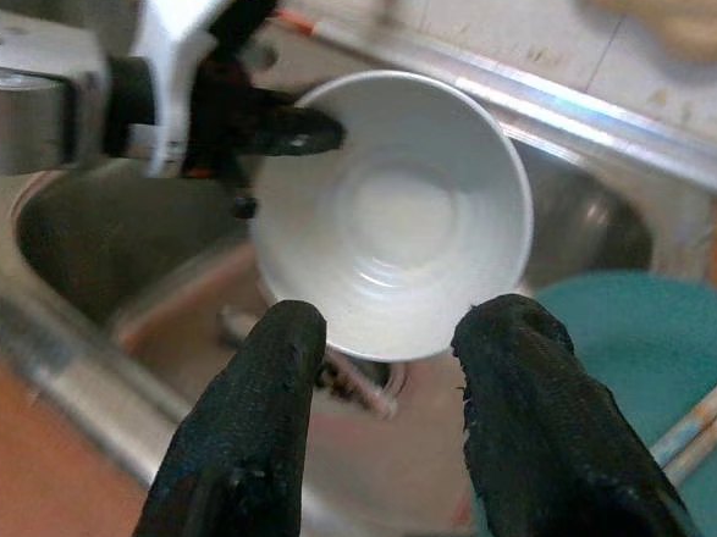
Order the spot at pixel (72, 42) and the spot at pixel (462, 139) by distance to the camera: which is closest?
The spot at pixel (72, 42).
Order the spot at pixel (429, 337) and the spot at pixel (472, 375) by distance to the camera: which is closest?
The spot at pixel (472, 375).
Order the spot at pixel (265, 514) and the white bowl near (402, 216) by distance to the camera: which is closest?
The spot at pixel (265, 514).
